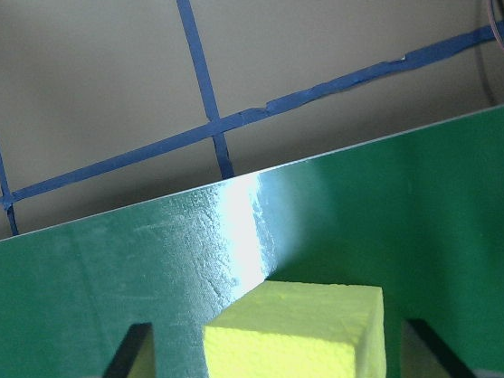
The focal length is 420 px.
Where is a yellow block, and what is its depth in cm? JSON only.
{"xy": [290, 339], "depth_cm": 14.9}
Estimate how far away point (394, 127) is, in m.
0.25
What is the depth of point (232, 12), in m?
0.28
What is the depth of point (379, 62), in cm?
24.7
